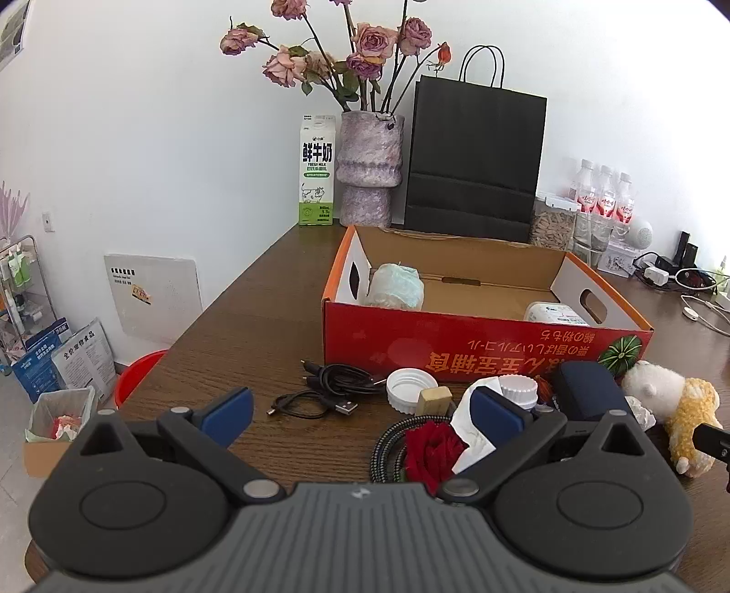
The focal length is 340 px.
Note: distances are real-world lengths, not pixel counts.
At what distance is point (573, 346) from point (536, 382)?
0.159 feet

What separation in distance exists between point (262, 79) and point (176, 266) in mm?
590

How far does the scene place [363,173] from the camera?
615 millimetres

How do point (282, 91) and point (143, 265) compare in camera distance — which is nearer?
point (282, 91)

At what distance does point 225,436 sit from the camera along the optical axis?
108mm

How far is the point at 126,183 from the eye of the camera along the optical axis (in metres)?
0.81

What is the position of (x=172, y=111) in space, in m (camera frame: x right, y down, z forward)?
(-0.507, -0.520, 0.698)

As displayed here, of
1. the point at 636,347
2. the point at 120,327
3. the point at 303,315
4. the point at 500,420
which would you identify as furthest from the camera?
the point at 120,327

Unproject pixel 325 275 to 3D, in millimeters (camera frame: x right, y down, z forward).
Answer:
(-52, -43, 480)

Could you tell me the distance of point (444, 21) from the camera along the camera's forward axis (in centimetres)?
53.0

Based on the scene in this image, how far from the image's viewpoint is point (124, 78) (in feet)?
2.12

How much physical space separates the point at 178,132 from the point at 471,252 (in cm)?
79.6

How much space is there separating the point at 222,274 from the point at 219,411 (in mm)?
886

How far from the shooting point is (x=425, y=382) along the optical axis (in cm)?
26.6

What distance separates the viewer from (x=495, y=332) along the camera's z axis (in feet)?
0.84

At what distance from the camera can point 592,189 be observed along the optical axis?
618 millimetres

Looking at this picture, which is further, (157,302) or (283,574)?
(157,302)

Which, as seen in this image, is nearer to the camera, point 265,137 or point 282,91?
point 282,91

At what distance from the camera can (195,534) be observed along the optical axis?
1.65 inches

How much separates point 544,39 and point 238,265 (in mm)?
974

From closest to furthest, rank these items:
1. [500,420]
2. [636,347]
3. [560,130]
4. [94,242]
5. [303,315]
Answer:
[500,420] < [636,347] < [303,315] < [560,130] < [94,242]

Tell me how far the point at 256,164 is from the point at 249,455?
0.72m

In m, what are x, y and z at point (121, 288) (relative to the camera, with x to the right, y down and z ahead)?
(-0.855, -0.059, 0.993)
